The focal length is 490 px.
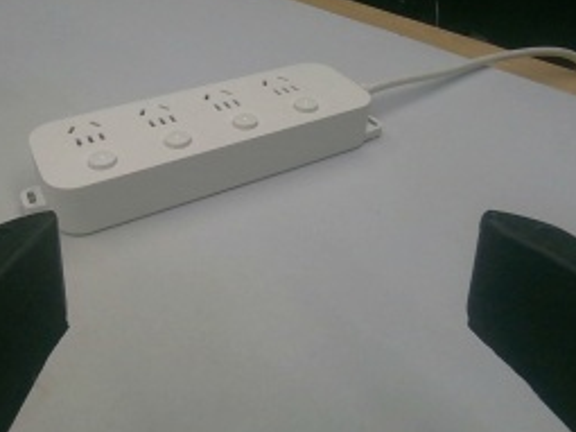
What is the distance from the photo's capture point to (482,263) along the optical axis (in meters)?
0.10

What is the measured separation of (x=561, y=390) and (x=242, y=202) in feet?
0.68

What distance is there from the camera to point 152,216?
26.0 cm

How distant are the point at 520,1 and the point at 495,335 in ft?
6.45

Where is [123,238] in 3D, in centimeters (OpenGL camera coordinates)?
(-8.5, -1.2, -24.5)

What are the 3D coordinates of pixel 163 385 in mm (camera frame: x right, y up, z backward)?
(-49, -67, -190)

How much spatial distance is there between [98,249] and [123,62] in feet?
0.71

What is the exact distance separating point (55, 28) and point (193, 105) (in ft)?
0.80

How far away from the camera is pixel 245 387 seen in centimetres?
19.5

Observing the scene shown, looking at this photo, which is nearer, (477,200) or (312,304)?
(312,304)

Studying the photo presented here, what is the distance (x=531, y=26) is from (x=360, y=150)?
1.72 meters

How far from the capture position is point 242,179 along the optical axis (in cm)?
28.3

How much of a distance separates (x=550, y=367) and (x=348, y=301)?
0.494ft

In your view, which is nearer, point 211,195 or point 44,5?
point 211,195

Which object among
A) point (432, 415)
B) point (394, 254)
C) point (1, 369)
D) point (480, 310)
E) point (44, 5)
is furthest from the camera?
point (44, 5)

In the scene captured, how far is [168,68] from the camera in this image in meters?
0.39

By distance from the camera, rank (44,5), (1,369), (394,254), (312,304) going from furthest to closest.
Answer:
1. (44,5)
2. (394,254)
3. (312,304)
4. (1,369)

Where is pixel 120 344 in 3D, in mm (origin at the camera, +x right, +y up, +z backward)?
(-70, -54, -200)

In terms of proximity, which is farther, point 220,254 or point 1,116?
point 1,116

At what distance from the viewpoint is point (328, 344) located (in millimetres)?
215

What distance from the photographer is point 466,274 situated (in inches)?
10.12

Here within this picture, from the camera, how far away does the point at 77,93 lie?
348 mm

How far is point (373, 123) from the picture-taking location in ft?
1.11
